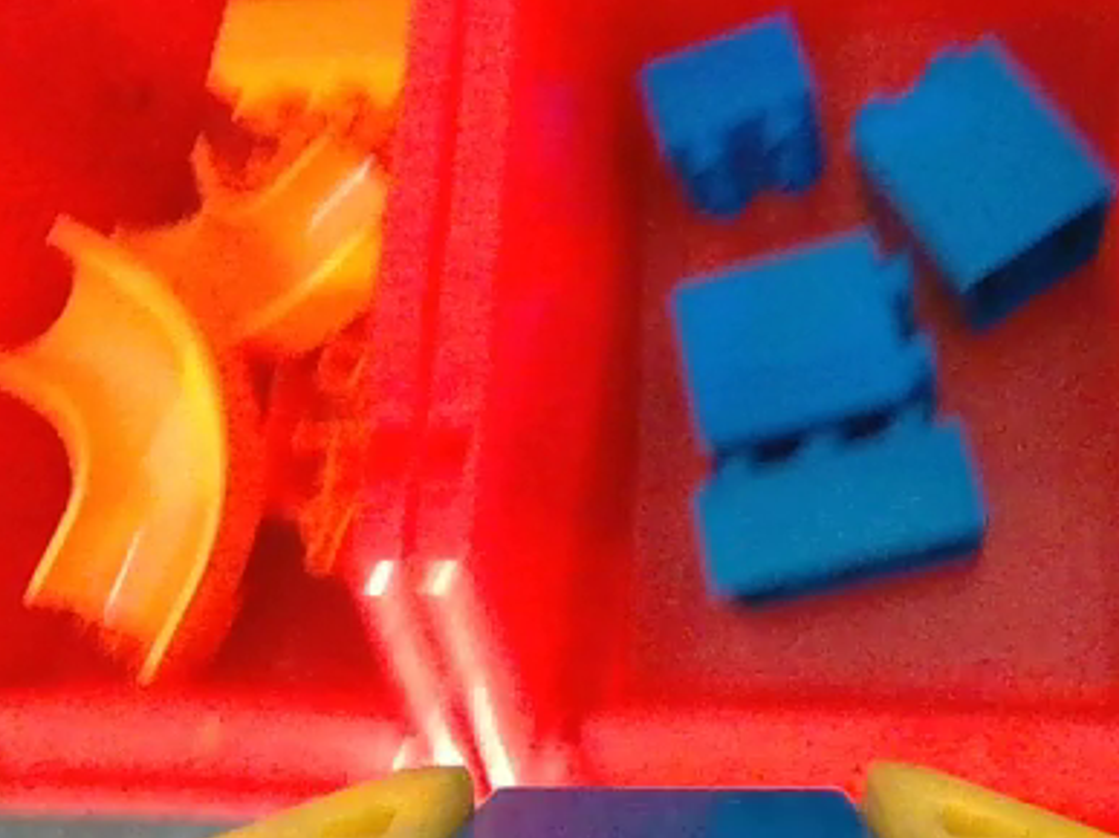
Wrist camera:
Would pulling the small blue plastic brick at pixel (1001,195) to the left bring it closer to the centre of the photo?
Yes.
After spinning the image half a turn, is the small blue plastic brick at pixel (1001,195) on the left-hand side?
Yes.
